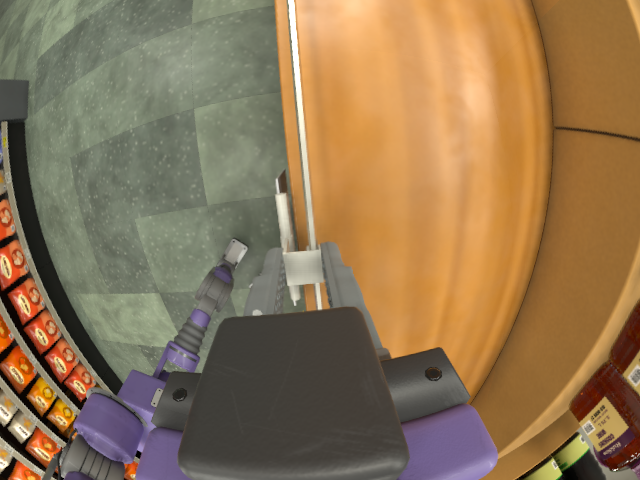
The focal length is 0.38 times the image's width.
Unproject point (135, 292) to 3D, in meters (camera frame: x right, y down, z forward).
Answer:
(-1.077, 0.307, 1.121)

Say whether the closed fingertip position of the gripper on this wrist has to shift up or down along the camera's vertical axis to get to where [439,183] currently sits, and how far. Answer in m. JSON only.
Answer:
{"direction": "up", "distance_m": 0.057}

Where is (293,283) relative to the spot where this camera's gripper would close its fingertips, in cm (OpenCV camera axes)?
(-0.6, 1.8, -0.8)

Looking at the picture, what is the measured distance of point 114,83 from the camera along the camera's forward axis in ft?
2.319

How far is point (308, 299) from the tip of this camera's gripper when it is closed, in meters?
0.056

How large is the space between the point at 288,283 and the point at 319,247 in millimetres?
32

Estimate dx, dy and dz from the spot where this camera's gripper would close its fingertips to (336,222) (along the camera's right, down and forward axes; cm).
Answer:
(2.4, -2.4, 1.6)

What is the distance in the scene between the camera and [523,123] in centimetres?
15.9

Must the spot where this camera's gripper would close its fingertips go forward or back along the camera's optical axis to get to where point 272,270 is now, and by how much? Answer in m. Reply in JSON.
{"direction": "back", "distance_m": 0.035}

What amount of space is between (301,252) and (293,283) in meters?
0.023

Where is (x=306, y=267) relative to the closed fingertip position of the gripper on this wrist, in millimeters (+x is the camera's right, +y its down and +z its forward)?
(3, 7, -12)

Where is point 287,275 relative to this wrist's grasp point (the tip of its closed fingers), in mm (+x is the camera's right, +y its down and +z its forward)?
(-10, 12, -10)

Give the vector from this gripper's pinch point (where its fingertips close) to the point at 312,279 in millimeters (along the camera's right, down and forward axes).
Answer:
(7, 15, -8)

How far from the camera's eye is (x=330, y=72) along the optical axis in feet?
0.467

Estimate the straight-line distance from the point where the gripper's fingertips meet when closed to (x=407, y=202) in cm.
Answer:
9.1

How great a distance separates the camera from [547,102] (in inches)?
5.88

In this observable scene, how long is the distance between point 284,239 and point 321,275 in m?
0.040

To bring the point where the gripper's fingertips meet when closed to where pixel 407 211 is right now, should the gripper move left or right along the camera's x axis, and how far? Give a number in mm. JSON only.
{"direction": "right", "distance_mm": 81}

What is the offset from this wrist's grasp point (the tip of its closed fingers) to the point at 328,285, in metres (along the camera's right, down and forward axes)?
(0.016, 0.011, -0.050)

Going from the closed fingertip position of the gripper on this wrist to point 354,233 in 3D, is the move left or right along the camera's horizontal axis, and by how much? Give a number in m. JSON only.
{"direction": "right", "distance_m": 0.038}
